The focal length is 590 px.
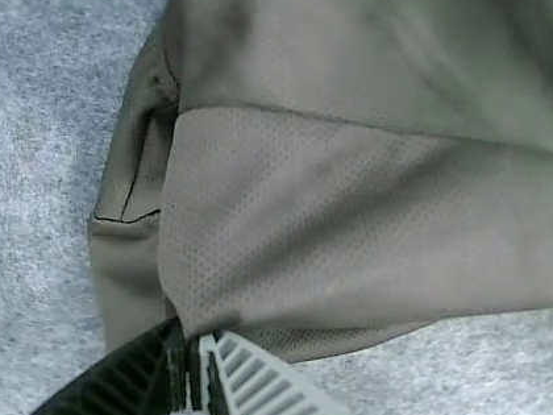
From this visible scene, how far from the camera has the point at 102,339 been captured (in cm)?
22.4

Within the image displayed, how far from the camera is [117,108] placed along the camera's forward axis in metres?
0.19

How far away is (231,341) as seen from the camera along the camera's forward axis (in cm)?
12.0

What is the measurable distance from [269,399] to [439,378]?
16.2cm

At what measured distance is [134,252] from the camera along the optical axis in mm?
197

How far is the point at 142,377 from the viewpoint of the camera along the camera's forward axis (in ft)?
0.36

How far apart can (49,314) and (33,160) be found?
61 millimetres

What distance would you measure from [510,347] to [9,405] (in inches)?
7.94

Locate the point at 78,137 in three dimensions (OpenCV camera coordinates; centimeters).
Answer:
(-6.6, -2.3, 19.4)

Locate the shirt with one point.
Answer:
[364, 194]

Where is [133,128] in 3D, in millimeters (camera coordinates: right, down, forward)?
(-45, -25, 185)

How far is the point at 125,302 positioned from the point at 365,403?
0.11m

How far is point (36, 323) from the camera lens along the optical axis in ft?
0.72

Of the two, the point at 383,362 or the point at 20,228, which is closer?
the point at 20,228

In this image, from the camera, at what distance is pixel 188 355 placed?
12.7cm

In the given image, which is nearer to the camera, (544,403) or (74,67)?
(74,67)

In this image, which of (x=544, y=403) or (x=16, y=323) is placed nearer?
(x=16, y=323)

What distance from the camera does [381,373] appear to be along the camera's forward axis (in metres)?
0.24
